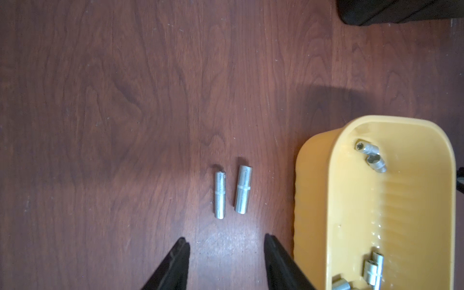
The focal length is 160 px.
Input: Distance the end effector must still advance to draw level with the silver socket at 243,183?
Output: The silver socket at 243,183: 77 mm.
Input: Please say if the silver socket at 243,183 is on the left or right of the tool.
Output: I'm going with right.
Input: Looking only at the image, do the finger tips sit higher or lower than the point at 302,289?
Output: In the image, the finger tips appear higher than the point at 302,289.
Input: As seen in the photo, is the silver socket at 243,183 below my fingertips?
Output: No.
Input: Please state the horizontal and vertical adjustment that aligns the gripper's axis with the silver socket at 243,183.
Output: Go 16 mm to the right and 24 mm down.
